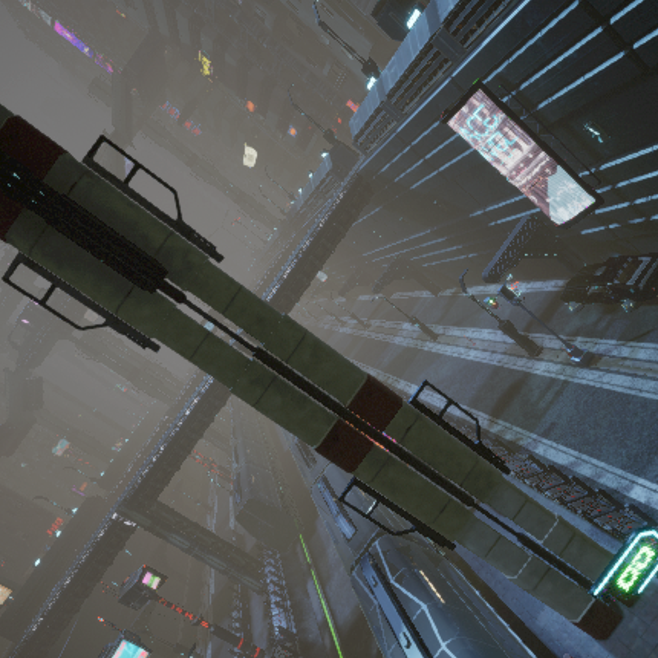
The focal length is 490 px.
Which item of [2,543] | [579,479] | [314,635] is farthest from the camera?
[2,543]

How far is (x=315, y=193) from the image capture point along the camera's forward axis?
42.9 metres

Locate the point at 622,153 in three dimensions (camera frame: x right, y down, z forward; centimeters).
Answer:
(994, -583, 1806)

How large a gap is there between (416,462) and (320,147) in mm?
61700

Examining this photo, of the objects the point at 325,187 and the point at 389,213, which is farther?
the point at 325,187

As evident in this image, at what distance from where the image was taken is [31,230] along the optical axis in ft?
32.3

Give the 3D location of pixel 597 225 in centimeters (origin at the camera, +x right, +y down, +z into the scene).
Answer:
(1115, -415, 2169)

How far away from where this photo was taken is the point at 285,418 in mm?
11085

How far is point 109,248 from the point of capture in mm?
9593

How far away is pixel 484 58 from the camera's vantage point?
58.5 feet

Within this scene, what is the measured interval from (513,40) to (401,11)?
27.6 feet

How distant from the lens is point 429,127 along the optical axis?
2362cm

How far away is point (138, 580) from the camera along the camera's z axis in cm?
2444

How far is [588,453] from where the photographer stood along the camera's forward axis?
59.9 feet

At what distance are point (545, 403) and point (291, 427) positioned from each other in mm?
15213

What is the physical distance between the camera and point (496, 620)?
1383 cm

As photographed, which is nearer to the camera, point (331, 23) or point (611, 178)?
point (611, 178)

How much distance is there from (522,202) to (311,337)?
16.6 meters

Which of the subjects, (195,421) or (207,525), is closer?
(195,421)

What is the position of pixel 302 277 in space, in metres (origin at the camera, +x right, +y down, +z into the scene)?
(-1.81, -3.10, 31.91)

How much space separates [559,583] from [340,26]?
44.5m

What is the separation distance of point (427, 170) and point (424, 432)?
18422 mm

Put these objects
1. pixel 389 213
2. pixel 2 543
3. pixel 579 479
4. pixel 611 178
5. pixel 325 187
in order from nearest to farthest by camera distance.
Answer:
pixel 579 479 → pixel 611 178 → pixel 389 213 → pixel 325 187 → pixel 2 543
